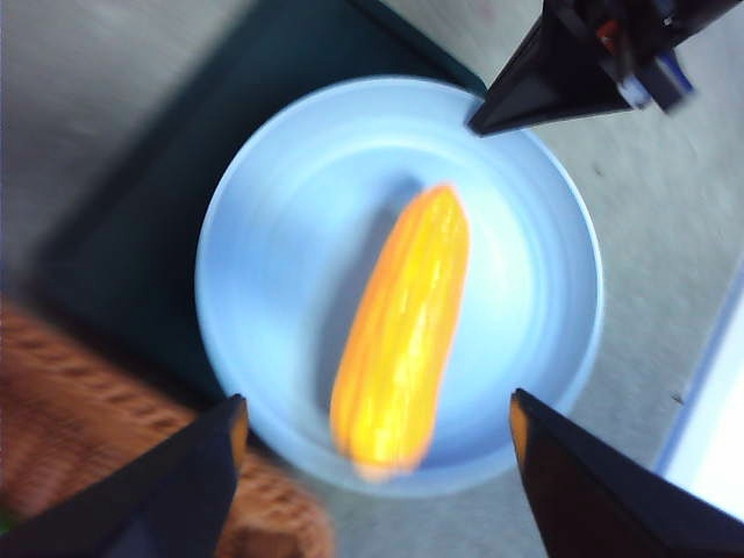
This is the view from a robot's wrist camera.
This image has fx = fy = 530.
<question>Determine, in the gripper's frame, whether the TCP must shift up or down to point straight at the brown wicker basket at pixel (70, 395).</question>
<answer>The gripper should go down.</answer>
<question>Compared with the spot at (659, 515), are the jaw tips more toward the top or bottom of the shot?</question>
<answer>The jaw tips are nearer the top of the shot than the spot at (659, 515).</answer>
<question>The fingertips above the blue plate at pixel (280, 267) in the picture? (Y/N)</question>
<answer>N.</answer>
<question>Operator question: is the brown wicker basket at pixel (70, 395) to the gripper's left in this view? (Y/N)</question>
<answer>Y</answer>
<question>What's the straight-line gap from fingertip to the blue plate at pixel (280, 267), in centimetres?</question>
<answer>18 centimeters from the fingertips.</answer>
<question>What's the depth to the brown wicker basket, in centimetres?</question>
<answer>That's 24 centimeters.</answer>
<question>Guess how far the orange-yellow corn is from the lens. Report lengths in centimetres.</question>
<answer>24 centimeters.</answer>
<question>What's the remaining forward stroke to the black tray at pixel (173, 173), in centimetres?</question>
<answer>Roughly 21 centimeters.</answer>
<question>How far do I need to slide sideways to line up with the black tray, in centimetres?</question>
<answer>Close to 12 centimeters left.</answer>
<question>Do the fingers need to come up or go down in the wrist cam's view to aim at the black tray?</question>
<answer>The gripper should go up.</answer>
